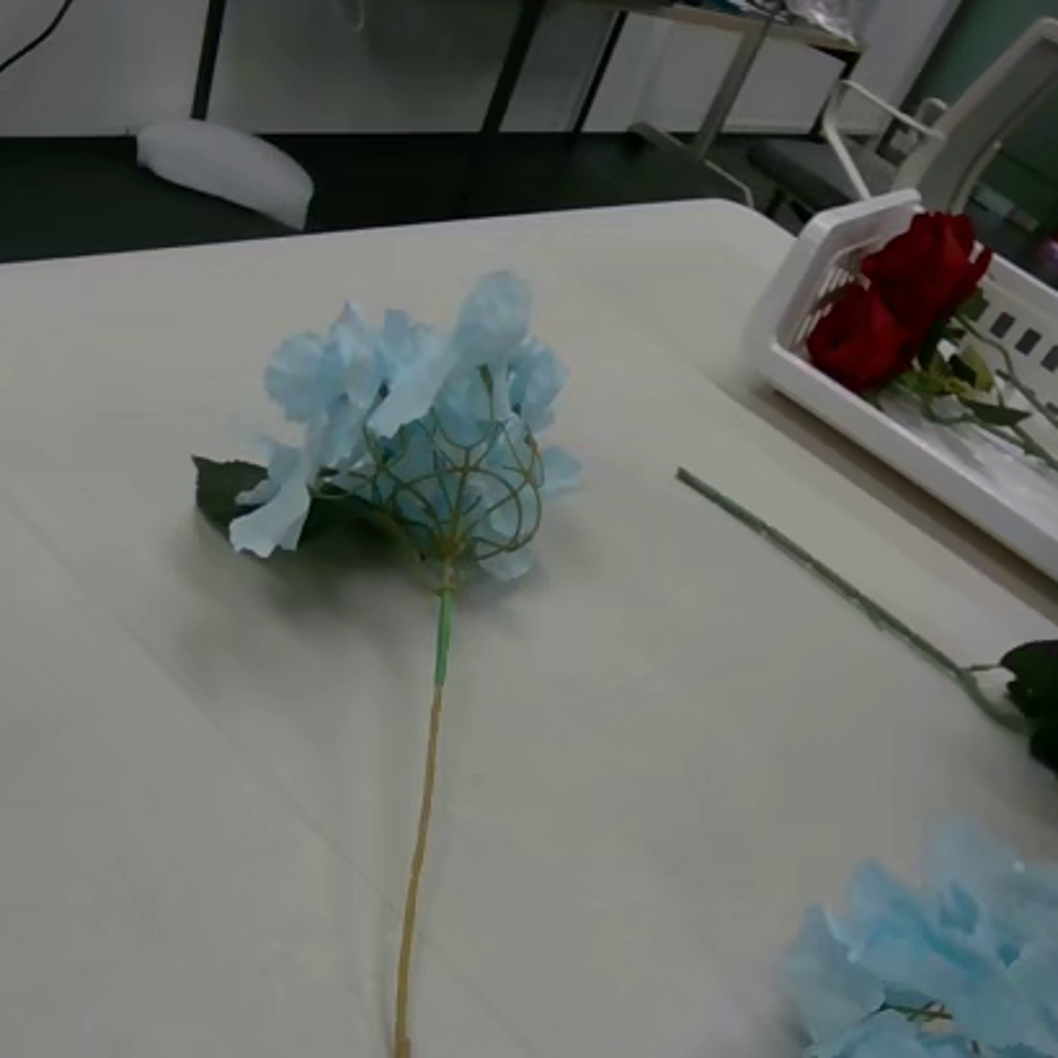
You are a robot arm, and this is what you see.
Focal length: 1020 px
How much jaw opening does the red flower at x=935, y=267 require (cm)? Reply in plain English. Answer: The width across the red flower at x=935, y=267 works out to 6.7 cm.
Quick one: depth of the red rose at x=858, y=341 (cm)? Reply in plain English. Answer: The red rose at x=858, y=341 has a depth from the camera of 72.3 cm.
